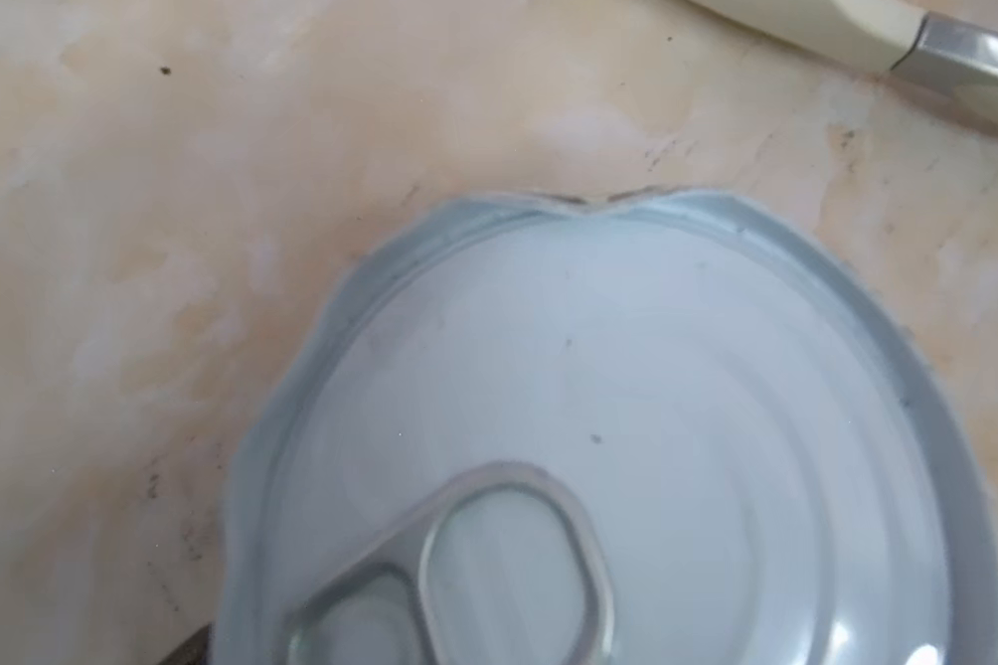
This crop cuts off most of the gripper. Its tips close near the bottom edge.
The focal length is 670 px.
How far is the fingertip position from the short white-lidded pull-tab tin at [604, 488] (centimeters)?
4.0 centimeters
